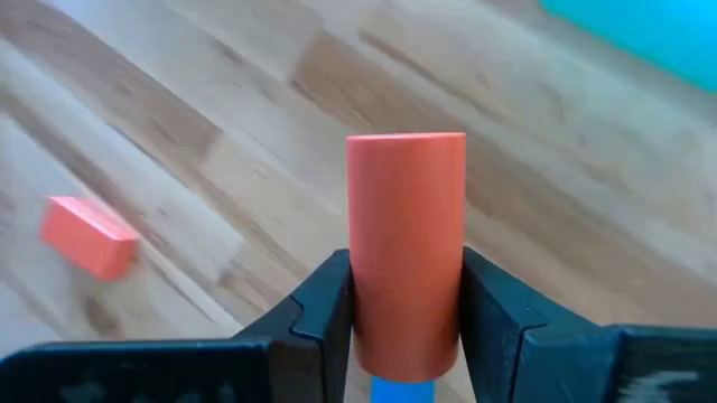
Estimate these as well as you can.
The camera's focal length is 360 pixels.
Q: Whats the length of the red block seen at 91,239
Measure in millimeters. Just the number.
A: 65
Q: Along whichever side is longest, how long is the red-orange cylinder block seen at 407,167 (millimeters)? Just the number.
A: 60
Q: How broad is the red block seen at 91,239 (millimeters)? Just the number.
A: 35
